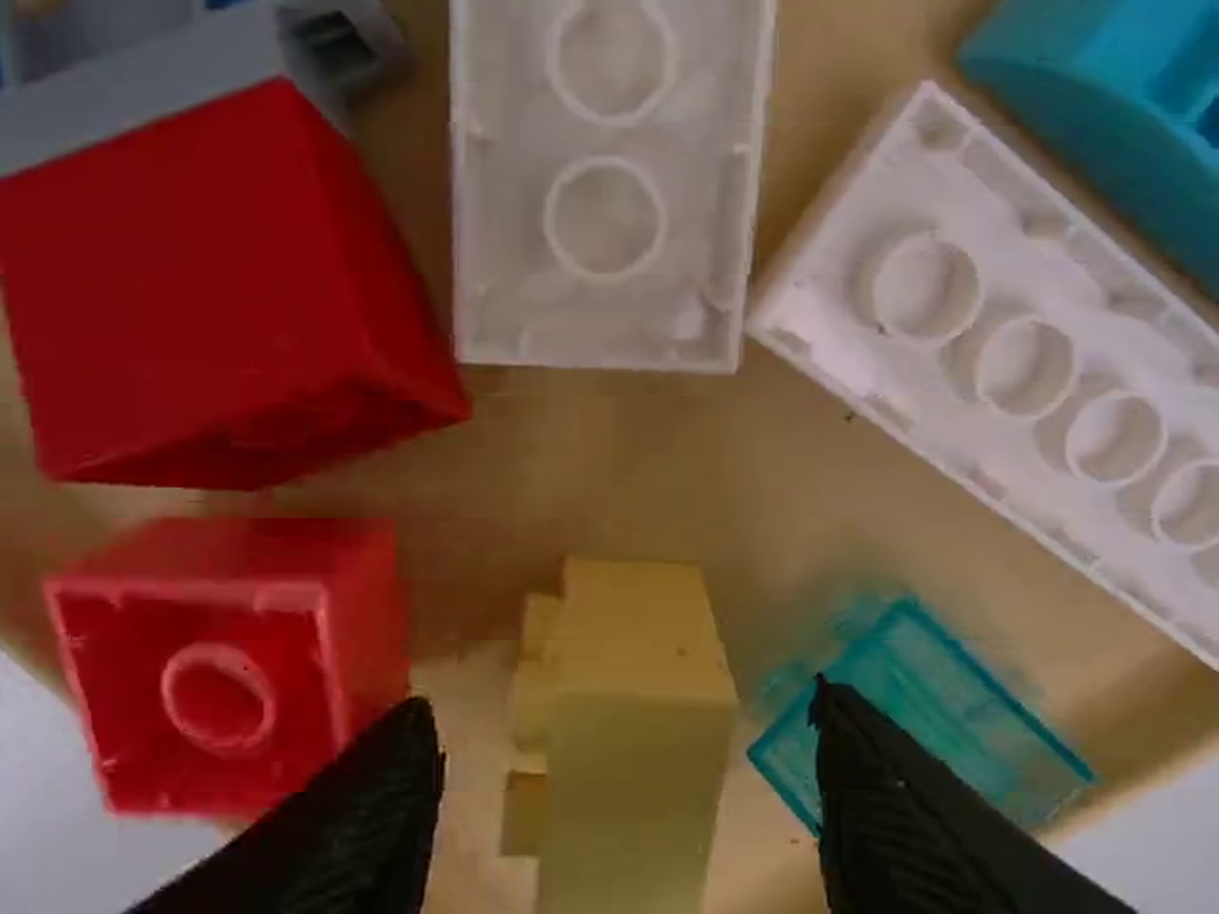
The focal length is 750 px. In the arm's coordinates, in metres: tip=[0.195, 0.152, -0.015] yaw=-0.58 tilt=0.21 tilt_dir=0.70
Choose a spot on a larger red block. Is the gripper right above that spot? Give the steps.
Larger red block: pixel (200, 288)
Where the gripper would land: (629, 733)
Gap right in the image: about -0.038 m
Gap up in the image: about 0.056 m
Image right, in the arm's axes = (cos(yaw), sin(yaw)) = (cos(-0.58), sin(-0.58)) = (0.836, -0.548)
Image up, in the arm's axes = (-sin(yaw), cos(yaw)) = (0.548, 0.836)
Move = gap right * image right + gap up * image up = -0.038 * (0.836, -0.548) + 0.056 * (0.548, 0.836) = (-0.001, 0.068) m
Target = tip + move = (0.195, 0.152) + (-0.001, 0.068) = (0.194, 0.220) m
Length of the move = sqrt((-0.001)^2 + 0.068^2) = 0.068 m
Lined up (within 0.02 m)? 0.068 >= 0.02, so no
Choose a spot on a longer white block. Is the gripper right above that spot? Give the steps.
Longer white block: pixel (1048, 362)
Where the gripper would land: (629, 733)
Gap right in the image: about 0.049 m
Gap up in the image: about 0.047 m
Image right, in the arm's axes = (cos(yaw), sin(yaw)) = (cos(-0.58), sin(-0.58)) = (0.836, -0.548)
Image up, in the arm's axes = (-sin(yaw), cos(yaw)) = (0.548, 0.836)
Move = gap right * image right + gap up * image up = 0.049 * (0.836, -0.548) + 0.047 * (0.548, 0.836) = (0.067, 0.012) m
Target = tip + move = (0.195, 0.152) + (0.067, 0.012) = (0.262, 0.164) m
Length of the move = sqrt(0.067^2 + 0.012^2) = 0.068 m
Lined up (within 0.02 m)? 0.068 >= 0.02, so no
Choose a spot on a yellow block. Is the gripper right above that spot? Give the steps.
Yellow block: pixel (633, 762)
Where the gripper would land: (629, 733)
Gap right in the image: about -0.001 m
Gap up in the image: about 0.009 m, ignoring height (the point only appears below the landing spot because of the viewpoint)
Image right, in the arm's axes = (cos(yaw), sin(yaw)) = (cos(-0.58), sin(-0.58)) = (0.836, -0.548)
Image up, in the arm's axes = (-sin(yaw), cos(yaw)) = (0.548, 0.836)
Move = gap right * image right + gap up * image up = -0.001 * (0.836, -0.548) + 0.009 * (0.548, 0.836) = (0.004, 0.008) m
Target = tip + move = (0.195, 0.152) + (0.004, 0.008) = (0.199, 0.160) m
Length of the move = sqrt(0.004^2 + 0.008^2) = 0.009 m
Lined up (within 0.02 m)? 0.009 < 0.02, so yes
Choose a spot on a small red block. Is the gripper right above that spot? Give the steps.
Small red block: pixel (229, 657)
Where the gripper would land: (629, 733)
Gap right in the image: about -0.044 m
Gap up in the image: about 0.018 m
Image right, in the arm's axes = (cos(yaw), sin(yaw)) = (cos(-0.58), sin(-0.58)) = (0.836, -0.548)
Image up, in the arm's axes = (-sin(yaw), cos(yaw)) = (0.548, 0.836)
Move = gap right * image right + gap up * image up = -0.044 * (0.836, -0.548) + 0.018 * (0.548, 0.836) = (-0.027, 0.039) m
Target = tip + move = (0.195, 0.152) + (-0.027, 0.039) = (0.168, 0.191) m
Length of the move = sqrt((-0.027)^2 + 0.039^2) = 0.047 m
Lined up (within 0.02 m)? 0.047 >= 0.02, so no
